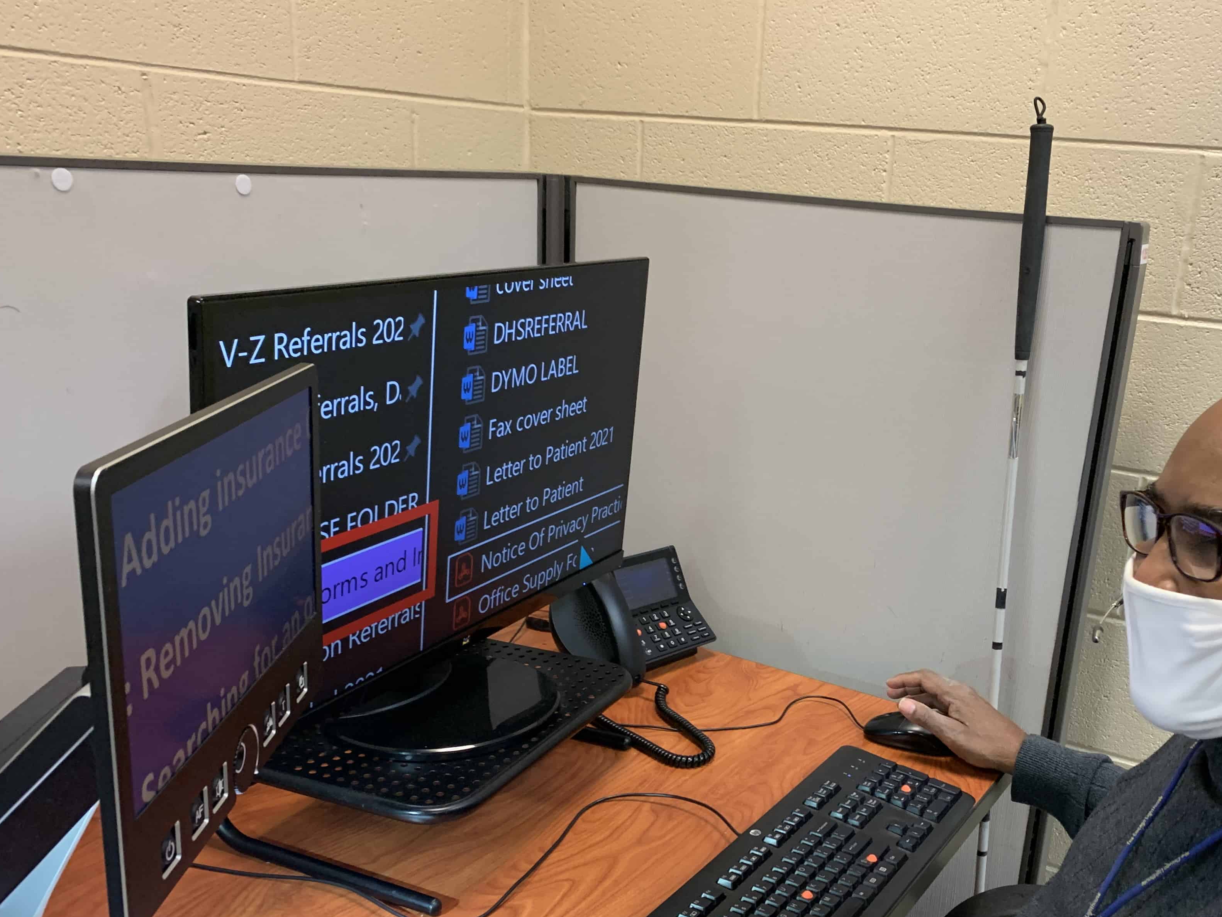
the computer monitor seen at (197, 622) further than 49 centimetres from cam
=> Yes.
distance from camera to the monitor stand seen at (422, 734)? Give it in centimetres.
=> Roughly 133.6 centimetres.
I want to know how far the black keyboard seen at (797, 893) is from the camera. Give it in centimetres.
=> Roughly 125.4 centimetres.
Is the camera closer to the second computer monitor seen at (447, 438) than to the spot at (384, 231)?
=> Yes.
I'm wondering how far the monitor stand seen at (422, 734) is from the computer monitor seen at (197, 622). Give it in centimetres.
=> Roughly 34.2 centimetres.
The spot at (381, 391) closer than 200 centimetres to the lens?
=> Yes.
